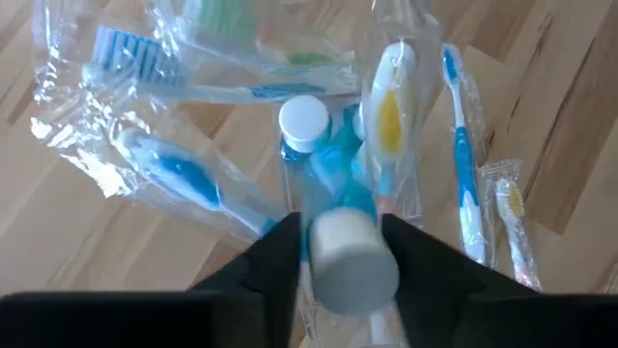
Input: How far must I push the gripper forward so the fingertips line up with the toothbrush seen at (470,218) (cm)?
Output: 10.7 cm
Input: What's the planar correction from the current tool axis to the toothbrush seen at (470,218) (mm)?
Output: 106 mm right / 51 mm down
